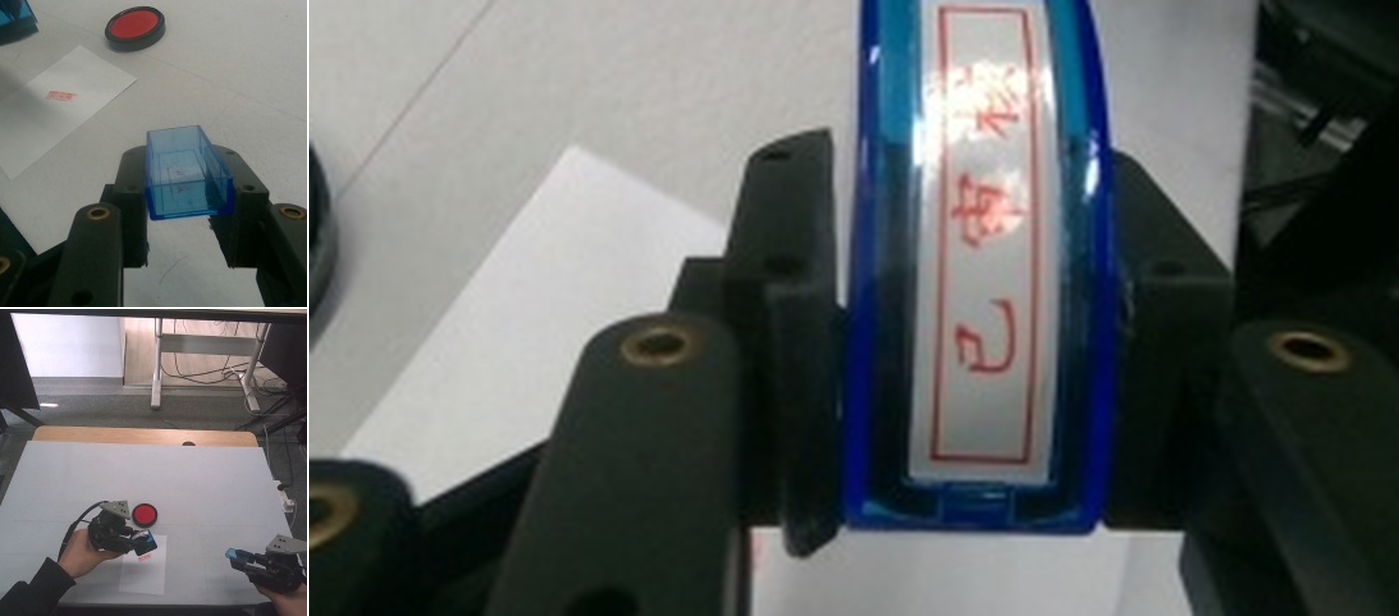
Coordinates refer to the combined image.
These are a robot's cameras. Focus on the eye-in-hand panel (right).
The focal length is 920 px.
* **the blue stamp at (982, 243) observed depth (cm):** 8
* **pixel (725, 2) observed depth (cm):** 23
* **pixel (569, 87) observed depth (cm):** 21
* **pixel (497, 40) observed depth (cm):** 21
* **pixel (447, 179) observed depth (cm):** 19
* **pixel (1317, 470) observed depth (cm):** 6
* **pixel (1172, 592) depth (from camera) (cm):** 20
